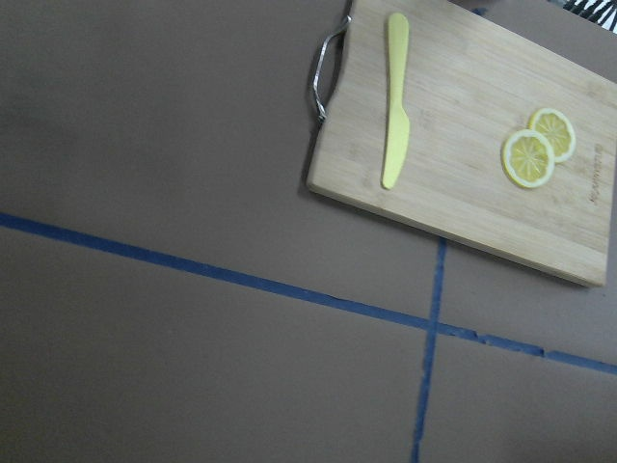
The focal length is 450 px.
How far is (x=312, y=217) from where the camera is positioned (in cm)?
40.8

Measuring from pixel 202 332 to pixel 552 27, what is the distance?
51.8 centimetres

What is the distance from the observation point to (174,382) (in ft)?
1.16

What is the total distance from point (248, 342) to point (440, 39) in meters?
0.35

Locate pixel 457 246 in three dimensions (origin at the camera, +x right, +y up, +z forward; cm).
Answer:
(14.7, -1.2, 44.4)

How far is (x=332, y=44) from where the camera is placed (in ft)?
1.45

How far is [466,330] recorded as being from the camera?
1.417 feet

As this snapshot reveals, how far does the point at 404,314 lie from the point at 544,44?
14.15 inches

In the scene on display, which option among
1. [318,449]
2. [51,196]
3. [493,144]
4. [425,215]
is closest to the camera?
[51,196]

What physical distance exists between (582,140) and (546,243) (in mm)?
131

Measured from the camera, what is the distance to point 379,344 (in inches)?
15.97

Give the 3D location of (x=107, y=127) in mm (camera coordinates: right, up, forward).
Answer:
(-167, 88, 371)

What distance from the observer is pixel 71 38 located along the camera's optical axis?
374 mm

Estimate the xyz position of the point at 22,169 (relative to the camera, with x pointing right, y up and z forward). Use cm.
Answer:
(-22.3, 5.1, 34.9)

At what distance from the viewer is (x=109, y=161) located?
368mm

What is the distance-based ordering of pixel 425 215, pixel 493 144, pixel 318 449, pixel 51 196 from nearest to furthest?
pixel 51 196, pixel 318 449, pixel 425 215, pixel 493 144

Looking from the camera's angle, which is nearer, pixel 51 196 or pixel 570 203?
pixel 51 196

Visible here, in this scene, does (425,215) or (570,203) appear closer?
(425,215)

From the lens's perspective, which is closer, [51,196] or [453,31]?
[51,196]

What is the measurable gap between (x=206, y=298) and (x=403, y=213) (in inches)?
7.56

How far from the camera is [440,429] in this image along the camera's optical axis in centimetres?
40.8

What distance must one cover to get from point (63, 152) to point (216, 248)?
14.3 cm

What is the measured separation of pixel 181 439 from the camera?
1.148 ft
